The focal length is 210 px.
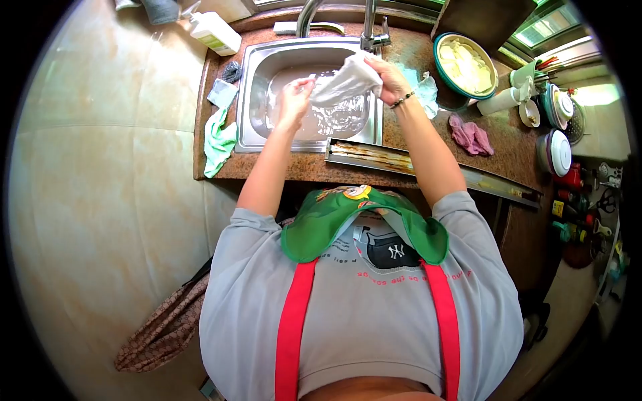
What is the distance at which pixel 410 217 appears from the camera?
0.931 ft

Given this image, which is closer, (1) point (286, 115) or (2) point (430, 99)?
(1) point (286, 115)

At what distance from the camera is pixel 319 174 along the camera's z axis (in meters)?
0.578

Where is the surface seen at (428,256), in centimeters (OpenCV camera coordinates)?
(12.3, 6.2, 21.2)

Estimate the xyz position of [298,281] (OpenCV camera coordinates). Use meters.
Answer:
(-0.026, 0.082, 0.206)

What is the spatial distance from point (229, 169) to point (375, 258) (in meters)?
0.547

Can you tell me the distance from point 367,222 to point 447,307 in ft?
0.632

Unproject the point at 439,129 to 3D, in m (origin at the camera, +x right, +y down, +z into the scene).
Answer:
(0.346, -0.221, 0.506)

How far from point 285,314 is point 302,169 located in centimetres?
46.3

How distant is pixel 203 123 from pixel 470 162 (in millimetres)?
864

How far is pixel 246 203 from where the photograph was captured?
0.372 metres

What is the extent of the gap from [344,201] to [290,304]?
0.923 feet

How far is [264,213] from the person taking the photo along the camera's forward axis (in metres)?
0.374

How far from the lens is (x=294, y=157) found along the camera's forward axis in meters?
0.579

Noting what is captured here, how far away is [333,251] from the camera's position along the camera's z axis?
0.793ft

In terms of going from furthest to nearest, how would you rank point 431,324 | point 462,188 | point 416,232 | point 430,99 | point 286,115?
1. point 430,99
2. point 286,115
3. point 462,188
4. point 416,232
5. point 431,324

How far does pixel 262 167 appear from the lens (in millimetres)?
371

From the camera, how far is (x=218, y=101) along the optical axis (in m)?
0.555

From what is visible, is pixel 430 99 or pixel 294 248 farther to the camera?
pixel 430 99

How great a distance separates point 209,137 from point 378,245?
1.965 feet

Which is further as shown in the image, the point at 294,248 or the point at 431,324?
the point at 294,248

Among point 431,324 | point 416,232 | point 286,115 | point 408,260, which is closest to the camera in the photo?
point 431,324

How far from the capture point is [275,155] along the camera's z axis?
373mm
